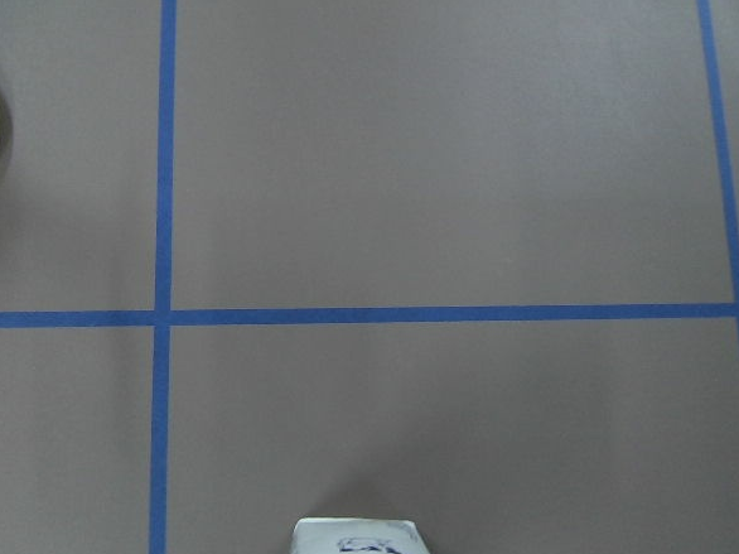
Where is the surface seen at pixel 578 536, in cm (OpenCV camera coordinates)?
(13.7, 17.1, 38.6)

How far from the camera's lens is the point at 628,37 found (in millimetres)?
447

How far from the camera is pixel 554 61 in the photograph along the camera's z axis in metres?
0.437

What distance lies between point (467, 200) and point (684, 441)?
22.2cm

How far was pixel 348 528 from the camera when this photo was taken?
1.137 ft

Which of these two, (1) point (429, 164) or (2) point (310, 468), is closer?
(2) point (310, 468)

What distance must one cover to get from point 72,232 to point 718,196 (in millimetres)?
454

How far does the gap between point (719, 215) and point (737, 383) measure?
121mm

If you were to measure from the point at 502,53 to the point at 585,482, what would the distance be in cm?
30.7

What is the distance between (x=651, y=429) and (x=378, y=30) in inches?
13.30

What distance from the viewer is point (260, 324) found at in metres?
0.383

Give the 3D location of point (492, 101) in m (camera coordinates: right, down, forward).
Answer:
(0.088, -0.126, 0.426)

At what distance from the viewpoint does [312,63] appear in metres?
0.414

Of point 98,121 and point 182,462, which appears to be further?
point 98,121

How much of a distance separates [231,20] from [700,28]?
0.354 m

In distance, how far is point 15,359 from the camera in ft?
1.188

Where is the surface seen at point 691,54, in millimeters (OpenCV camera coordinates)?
(245, -169, 451)

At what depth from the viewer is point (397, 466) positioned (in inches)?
14.96

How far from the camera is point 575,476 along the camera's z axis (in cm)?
39.2

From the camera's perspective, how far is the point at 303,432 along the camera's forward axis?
0.376 metres

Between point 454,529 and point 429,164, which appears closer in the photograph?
point 454,529
